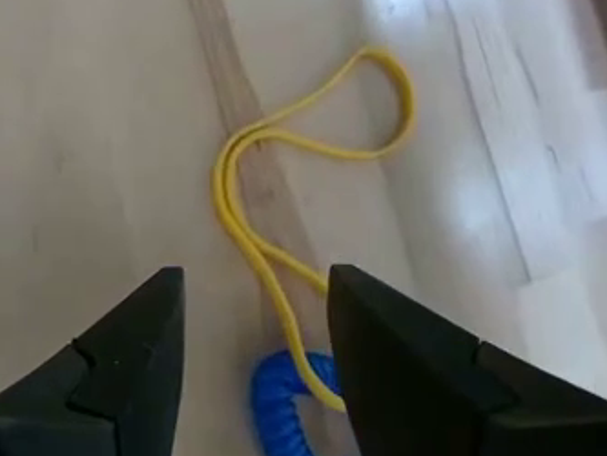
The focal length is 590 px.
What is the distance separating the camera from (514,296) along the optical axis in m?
0.22

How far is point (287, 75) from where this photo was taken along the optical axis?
17.9 cm

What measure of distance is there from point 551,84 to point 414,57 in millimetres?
79

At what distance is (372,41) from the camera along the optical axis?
0.20 metres

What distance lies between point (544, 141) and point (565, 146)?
15 mm

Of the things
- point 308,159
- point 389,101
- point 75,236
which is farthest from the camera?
point 389,101

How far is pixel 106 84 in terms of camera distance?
14.3 cm

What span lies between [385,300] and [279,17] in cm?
11.7

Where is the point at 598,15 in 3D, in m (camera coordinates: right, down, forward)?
(0.138, -0.101, 0.298)

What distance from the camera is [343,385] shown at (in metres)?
0.10

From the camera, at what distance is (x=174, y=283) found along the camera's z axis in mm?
96

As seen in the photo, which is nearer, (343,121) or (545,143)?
(343,121)

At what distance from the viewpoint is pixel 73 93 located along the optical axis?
13.7 centimetres

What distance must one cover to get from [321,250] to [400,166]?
0.04m

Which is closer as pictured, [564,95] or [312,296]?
[312,296]

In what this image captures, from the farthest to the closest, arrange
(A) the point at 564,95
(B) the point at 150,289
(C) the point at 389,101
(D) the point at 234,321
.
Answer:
(A) the point at 564,95 > (C) the point at 389,101 > (D) the point at 234,321 > (B) the point at 150,289

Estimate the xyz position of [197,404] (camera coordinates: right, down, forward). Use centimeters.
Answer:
(-2.6, 4.3, 14.5)

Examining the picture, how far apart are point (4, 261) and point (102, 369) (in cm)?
7.0

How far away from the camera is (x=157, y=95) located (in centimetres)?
15.1

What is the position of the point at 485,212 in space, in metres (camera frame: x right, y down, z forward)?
(0.064, -0.006, 0.223)

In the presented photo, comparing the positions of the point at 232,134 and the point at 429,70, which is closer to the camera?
the point at 232,134

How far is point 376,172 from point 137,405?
0.14m

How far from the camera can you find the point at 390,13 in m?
0.21
